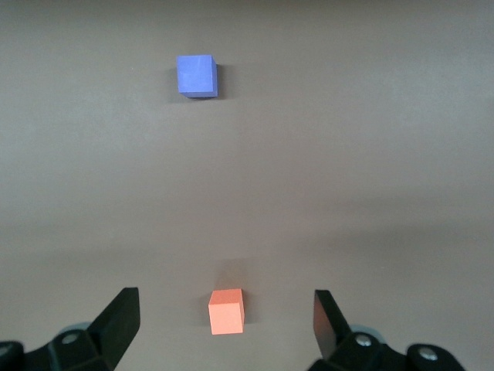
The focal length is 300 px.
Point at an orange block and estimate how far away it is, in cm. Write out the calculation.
Pixel: (227, 317)
Opposite edges: (224, 289), (228, 334)
Apparent size = sqrt((228 - 224)^2 + (334 - 289)^2) = 45 px
True size ≈ 8.7 cm
Distance = focal length * true size / apparent size = 300 * 8.7 / 45 = 58.0 cm
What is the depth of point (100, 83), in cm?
56.8
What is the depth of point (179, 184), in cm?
59.5
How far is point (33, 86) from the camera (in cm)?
57.2
